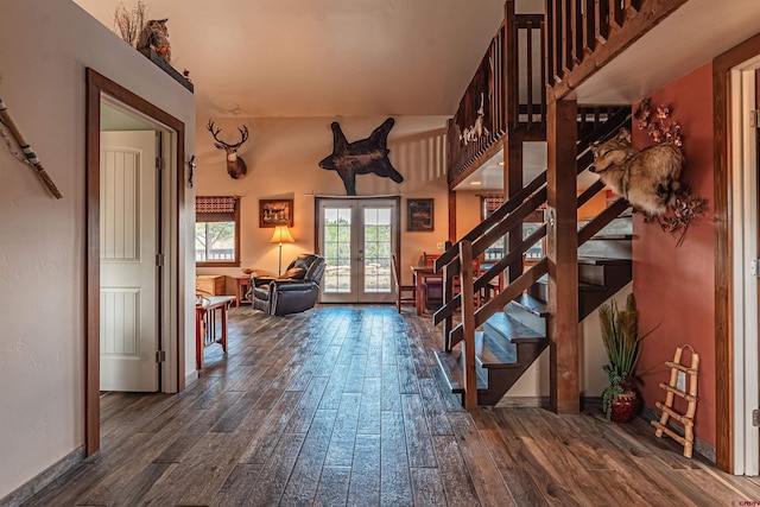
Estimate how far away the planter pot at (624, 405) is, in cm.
268.8
